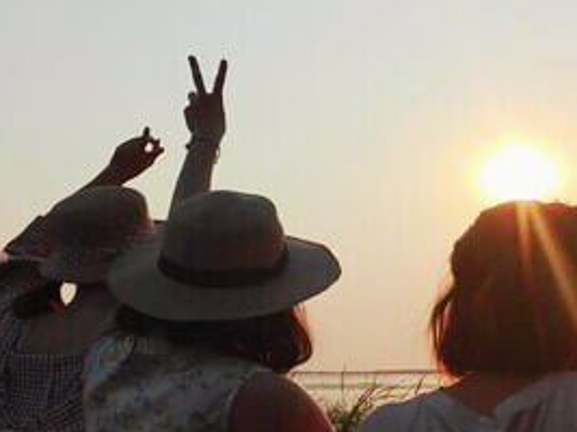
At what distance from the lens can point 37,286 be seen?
3828mm

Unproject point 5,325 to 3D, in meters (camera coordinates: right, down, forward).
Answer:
(-0.75, 0.29, 3.67)

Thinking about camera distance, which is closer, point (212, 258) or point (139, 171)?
point (212, 258)

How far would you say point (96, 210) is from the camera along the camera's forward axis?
11.9 ft

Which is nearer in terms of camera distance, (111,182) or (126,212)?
(126,212)

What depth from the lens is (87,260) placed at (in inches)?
141

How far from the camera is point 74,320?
11.8ft

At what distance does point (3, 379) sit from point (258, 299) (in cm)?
103

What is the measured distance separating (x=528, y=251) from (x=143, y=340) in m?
0.98

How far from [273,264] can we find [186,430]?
40 cm

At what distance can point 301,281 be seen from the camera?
2.83m

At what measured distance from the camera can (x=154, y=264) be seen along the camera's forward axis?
9.61ft

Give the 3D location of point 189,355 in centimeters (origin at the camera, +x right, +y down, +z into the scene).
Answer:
(-20, 28, 277)

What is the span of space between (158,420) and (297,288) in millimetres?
381

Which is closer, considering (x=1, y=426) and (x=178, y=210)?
(x=178, y=210)

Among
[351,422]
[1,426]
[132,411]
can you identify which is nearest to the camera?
[132,411]

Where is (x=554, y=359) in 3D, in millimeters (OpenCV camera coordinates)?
(399, 216, 2112)

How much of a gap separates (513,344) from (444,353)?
0.14 m

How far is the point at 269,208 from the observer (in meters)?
2.93

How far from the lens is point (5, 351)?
11.8 ft

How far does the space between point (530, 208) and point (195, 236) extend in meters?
0.85

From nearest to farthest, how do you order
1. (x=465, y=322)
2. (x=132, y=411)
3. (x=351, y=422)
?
1. (x=465, y=322)
2. (x=132, y=411)
3. (x=351, y=422)

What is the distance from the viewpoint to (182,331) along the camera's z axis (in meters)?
2.78
